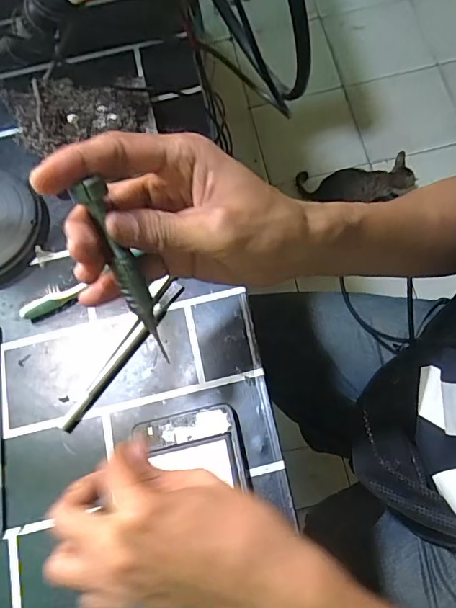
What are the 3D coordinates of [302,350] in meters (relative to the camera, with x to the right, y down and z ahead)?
(0.108, 0.071, 0.639)

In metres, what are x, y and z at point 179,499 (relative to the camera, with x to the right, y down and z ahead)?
(-0.024, 0.097, 0.214)

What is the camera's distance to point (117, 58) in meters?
0.506

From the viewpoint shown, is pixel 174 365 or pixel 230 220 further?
pixel 174 365

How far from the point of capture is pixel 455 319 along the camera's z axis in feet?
1.358

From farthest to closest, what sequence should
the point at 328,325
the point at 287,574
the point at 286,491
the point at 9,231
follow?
the point at 328,325 → the point at 9,231 → the point at 286,491 → the point at 287,574

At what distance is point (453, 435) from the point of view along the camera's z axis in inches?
14.53

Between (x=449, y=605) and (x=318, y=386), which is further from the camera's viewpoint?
(x=318, y=386)

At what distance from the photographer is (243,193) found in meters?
0.251

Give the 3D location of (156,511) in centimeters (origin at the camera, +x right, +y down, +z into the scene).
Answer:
(-3.3, 9.8, 20.6)

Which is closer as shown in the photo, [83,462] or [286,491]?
[286,491]

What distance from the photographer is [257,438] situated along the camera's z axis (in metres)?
0.315

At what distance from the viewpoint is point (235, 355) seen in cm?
34.6

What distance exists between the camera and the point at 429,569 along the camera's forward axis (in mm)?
436

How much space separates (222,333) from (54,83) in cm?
26.1

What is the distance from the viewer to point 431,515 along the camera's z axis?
39.3 centimetres

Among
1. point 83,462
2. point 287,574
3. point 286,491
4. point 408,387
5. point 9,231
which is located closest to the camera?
point 287,574

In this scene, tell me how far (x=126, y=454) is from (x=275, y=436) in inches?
4.15

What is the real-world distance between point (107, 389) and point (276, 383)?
1.223ft

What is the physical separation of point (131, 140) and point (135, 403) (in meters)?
0.186

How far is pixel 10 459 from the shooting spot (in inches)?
13.28

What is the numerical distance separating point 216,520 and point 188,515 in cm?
1.4
